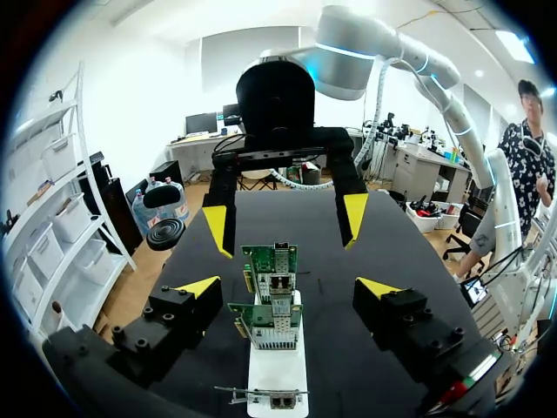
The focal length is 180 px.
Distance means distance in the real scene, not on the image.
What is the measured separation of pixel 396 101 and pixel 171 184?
3.445 meters

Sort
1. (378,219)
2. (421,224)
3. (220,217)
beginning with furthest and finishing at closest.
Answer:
1. (421,224)
2. (378,219)
3. (220,217)

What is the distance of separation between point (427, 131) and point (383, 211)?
2.743m

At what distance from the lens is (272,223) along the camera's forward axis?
49.6cm

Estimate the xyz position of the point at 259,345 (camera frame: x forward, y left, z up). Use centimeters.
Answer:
(18.6, 3.4, -16.7)

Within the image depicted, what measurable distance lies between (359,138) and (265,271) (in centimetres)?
274.8

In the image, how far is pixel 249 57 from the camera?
2081 mm

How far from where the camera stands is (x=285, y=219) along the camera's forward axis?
515 mm

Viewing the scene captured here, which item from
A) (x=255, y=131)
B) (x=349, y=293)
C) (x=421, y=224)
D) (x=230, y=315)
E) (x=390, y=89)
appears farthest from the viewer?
(x=390, y=89)

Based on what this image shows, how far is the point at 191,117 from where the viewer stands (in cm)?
252.6

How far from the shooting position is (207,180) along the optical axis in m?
2.802

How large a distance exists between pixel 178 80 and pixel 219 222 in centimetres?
341.7

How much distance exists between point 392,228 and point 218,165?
48.5 centimetres

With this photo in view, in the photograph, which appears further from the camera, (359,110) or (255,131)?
(359,110)

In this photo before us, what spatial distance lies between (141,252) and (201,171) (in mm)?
2114

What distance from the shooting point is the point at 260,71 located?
110 mm

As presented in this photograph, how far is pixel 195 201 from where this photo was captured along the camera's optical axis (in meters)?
2.213

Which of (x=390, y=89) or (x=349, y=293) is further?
(x=390, y=89)

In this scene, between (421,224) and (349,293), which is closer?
(349,293)

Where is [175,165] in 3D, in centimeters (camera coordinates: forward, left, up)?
(212.4, 153.5, 64.7)

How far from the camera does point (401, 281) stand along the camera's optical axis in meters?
0.312

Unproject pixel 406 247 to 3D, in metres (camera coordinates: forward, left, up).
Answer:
(0.396, -0.308, -0.090)

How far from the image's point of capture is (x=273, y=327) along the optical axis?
0.161m
